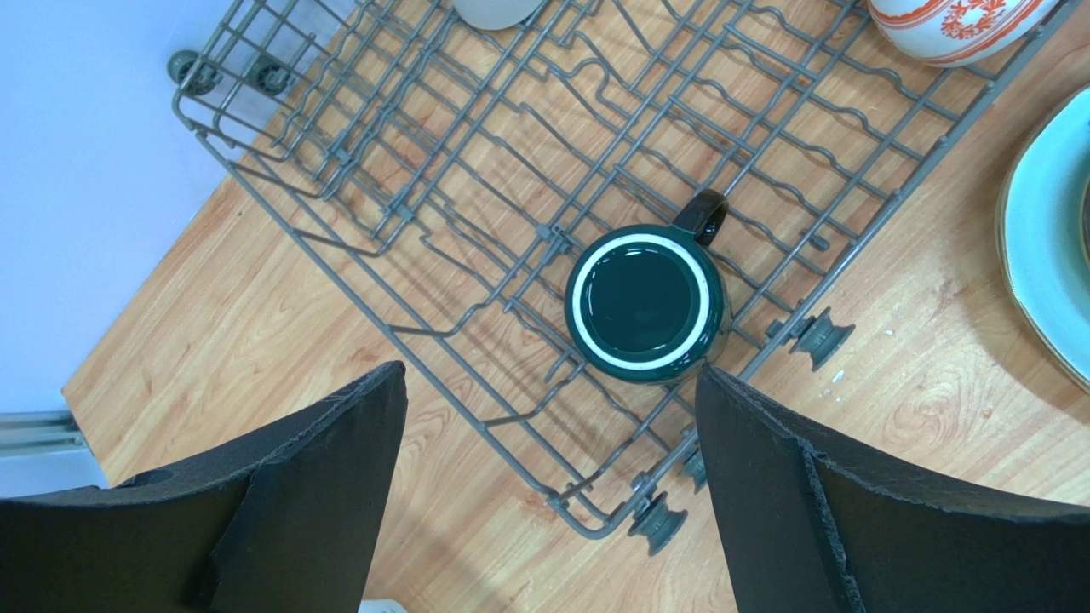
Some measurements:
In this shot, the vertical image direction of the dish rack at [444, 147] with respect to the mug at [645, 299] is up.
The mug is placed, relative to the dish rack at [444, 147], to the right in this shot.
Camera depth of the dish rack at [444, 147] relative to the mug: farther.
